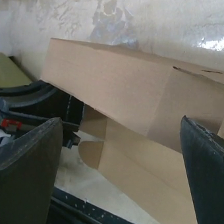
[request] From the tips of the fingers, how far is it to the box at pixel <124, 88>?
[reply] 4.6 cm
